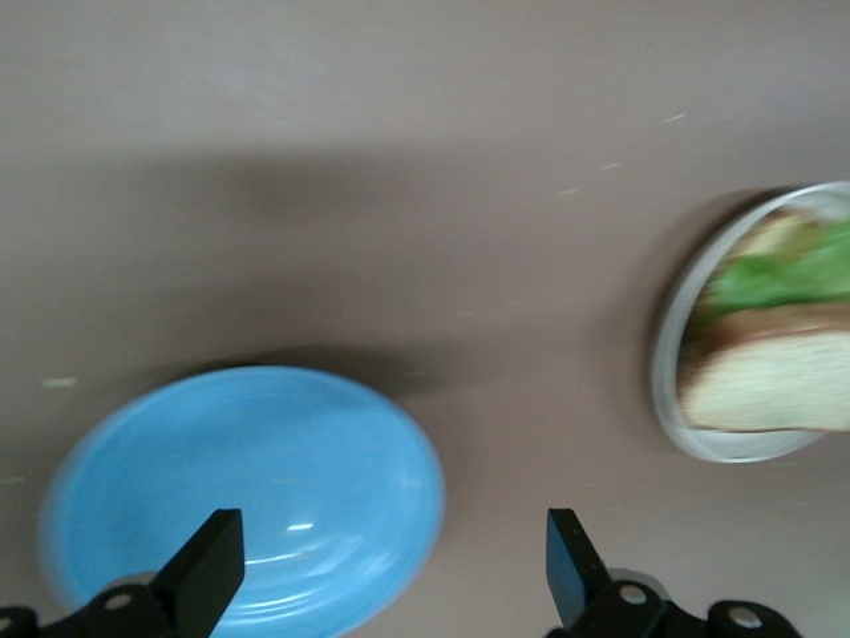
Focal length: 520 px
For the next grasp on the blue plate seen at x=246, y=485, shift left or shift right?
left
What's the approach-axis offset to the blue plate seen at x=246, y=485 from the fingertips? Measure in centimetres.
12.9 centimetres
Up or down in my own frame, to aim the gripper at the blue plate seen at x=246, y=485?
down
